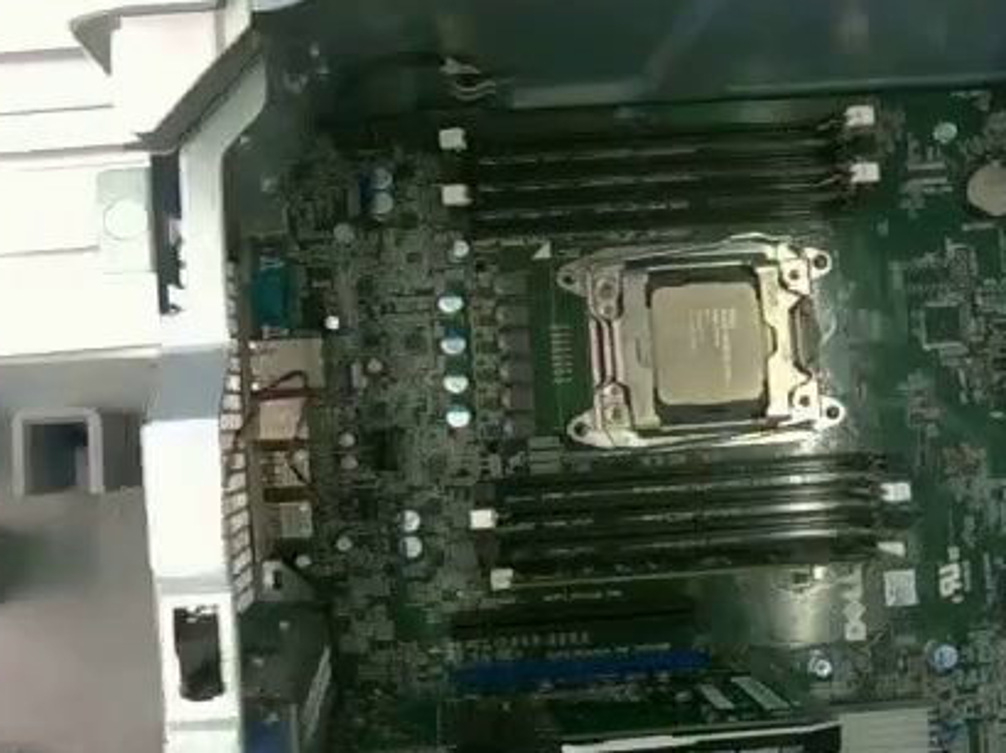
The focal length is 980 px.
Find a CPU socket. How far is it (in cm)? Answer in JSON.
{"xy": [700, 329], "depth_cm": 35.4}
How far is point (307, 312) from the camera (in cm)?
35.9
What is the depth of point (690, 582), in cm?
35.7
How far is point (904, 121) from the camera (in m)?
0.366
